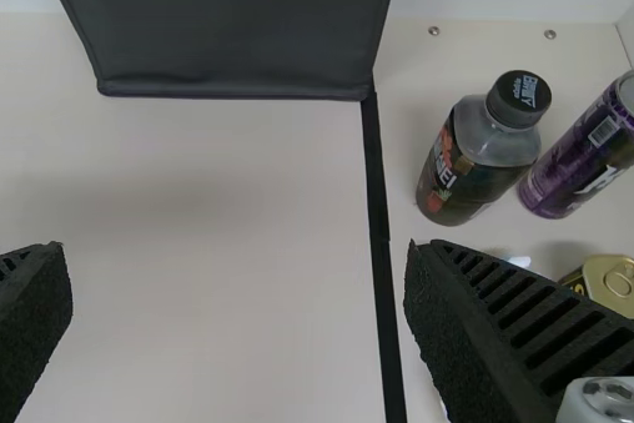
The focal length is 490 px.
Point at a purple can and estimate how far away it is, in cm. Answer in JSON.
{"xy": [628, 121], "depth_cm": 36.4}
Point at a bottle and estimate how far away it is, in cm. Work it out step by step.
Location: (487, 146)
Edges: (450, 114), (516, 180)
Size in pixels = √((516 − 450)² + (180 − 114)²) = 93 px
Actual size ≈ 7.7 cm
Distance = focal length × actual size ÷ size in pixels = 490 × 7.7 ÷ 93 = 40.6 cm
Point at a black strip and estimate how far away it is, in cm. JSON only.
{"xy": [376, 180], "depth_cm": 50.6}
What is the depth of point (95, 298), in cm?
44.6
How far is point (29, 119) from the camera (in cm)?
52.8
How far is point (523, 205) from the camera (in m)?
0.50
